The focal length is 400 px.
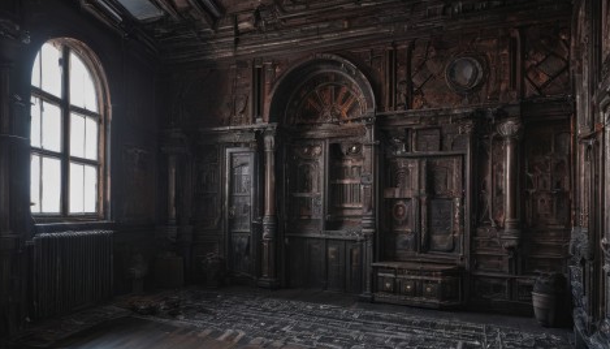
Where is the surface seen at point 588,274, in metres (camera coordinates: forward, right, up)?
(3.81, 2.68, -0.94)

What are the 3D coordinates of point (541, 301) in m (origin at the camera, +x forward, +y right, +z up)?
(4.94, 2.92, -1.57)

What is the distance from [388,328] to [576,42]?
4265 mm

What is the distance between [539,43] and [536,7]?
49 cm

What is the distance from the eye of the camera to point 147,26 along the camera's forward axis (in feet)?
22.7

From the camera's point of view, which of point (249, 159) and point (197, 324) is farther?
point (249, 159)

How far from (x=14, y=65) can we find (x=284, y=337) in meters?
4.39

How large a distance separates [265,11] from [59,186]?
13.7 ft

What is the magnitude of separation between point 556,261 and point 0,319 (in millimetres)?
6870

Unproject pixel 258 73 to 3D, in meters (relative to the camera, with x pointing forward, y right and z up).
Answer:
(7.19, -0.86, 1.83)

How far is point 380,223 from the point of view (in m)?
6.39

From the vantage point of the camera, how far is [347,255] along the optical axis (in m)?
6.69

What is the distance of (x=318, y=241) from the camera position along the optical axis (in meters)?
6.93

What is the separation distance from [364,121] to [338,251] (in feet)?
7.32

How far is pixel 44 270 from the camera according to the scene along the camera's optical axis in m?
4.83

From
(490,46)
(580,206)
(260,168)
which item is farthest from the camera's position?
(260,168)

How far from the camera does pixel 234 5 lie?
6593mm

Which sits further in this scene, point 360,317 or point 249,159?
point 249,159

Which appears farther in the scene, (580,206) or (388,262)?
(388,262)

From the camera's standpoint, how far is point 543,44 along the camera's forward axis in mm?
5626

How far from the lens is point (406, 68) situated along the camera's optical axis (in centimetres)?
630

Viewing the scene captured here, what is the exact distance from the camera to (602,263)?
3.53 m

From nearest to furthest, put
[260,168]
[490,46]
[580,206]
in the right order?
[580,206] < [490,46] < [260,168]
